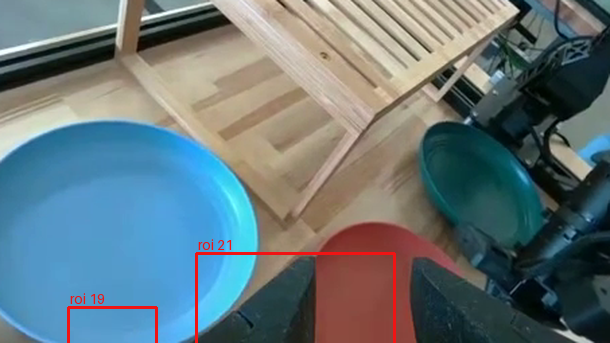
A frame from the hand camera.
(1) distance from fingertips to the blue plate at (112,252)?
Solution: Measured from the fingertips, the blue plate at (112,252) is 29.3 cm away.
